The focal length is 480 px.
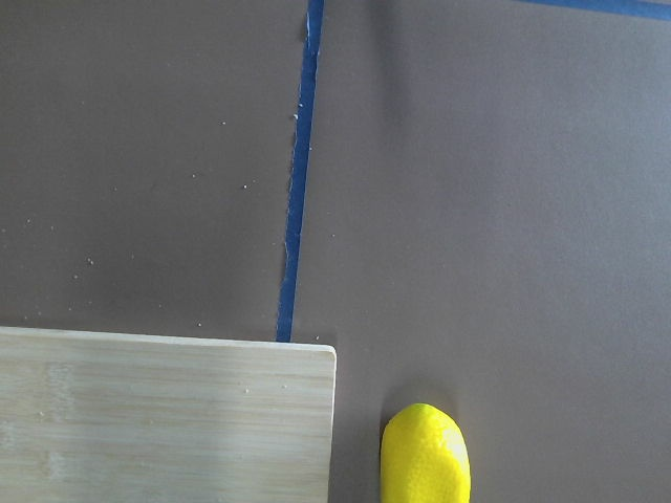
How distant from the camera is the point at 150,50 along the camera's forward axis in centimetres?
31.4

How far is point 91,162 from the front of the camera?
0.32m

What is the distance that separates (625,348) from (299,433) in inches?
9.02

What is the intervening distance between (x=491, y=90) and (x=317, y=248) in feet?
0.51

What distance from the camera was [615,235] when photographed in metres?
0.33

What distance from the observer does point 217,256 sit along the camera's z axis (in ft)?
1.05

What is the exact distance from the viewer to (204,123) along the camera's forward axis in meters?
0.32

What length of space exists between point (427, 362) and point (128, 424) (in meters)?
0.20

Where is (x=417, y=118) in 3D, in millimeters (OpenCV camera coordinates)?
(54, -87, 321)

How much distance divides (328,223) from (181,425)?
0.16 meters

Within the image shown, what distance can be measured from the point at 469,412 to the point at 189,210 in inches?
9.13

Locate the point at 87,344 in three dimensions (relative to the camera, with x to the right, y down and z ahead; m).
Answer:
(-0.157, 0.060, 0.306)

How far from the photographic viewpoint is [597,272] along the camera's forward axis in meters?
0.33

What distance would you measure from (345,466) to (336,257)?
5.59 inches

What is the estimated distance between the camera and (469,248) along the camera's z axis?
32.6 centimetres

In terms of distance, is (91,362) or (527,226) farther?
(527,226)

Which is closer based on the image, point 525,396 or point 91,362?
point 91,362

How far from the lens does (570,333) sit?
1.085 feet

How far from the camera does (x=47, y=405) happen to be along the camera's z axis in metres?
0.31

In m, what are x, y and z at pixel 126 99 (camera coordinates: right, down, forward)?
(-0.137, -0.098, 0.315)
